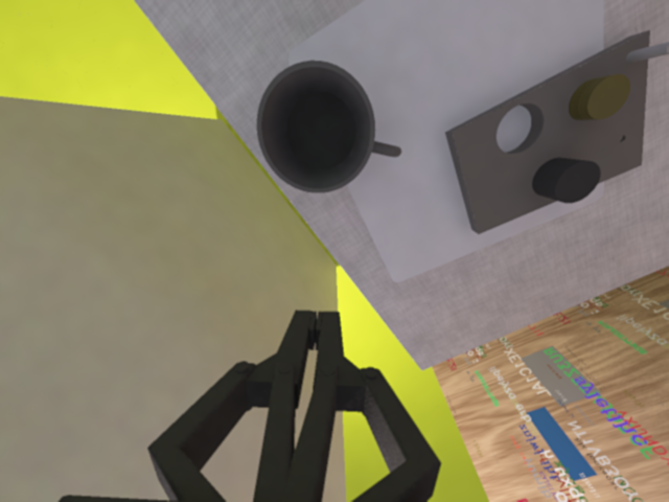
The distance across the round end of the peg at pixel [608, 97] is 1.6 in.
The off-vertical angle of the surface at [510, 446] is 0 deg.
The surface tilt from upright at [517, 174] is 90 deg.
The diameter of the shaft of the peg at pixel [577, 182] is 1.9 in.
